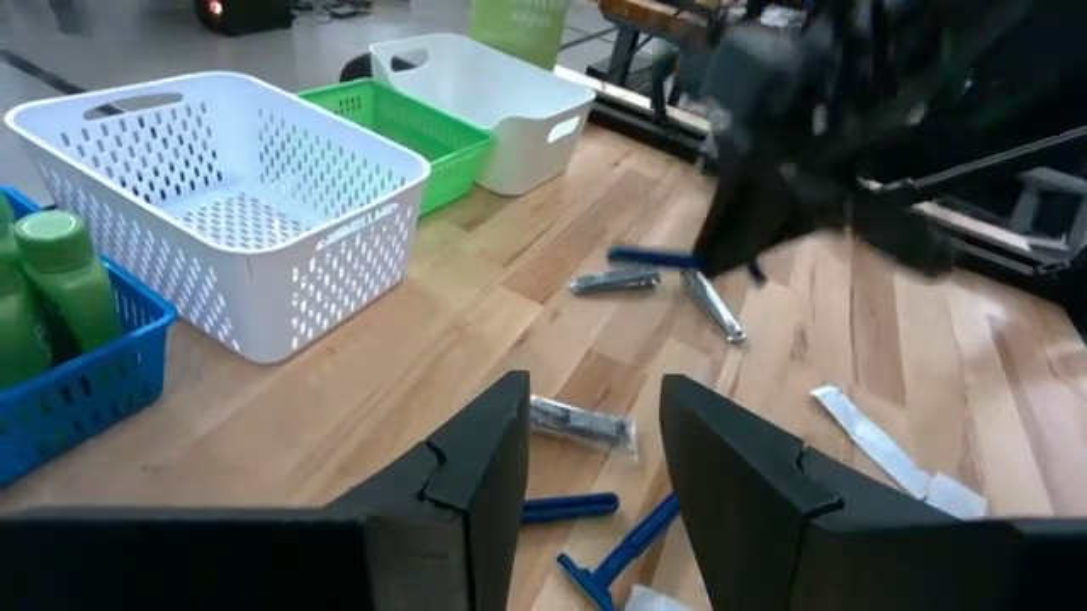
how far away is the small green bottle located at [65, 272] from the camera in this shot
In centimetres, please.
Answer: 21.7 cm.
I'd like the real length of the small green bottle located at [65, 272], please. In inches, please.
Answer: 2.3 in.
